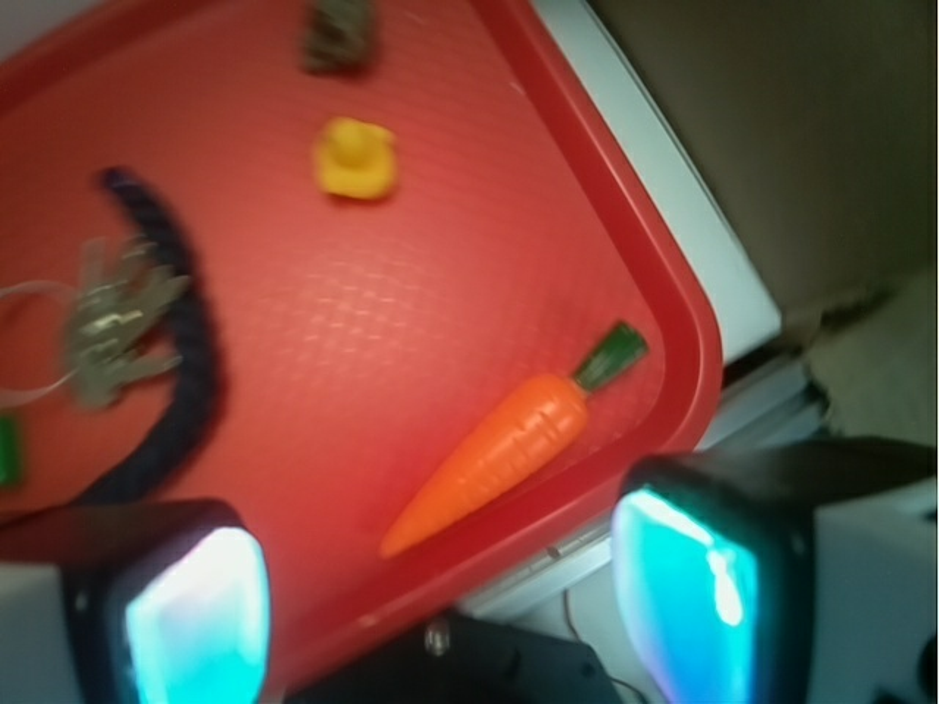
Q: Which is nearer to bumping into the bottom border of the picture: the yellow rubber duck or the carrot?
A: The carrot.
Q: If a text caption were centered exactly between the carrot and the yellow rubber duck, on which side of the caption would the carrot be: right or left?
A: Right.
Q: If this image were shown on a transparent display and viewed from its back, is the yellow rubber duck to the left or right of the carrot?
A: Right.
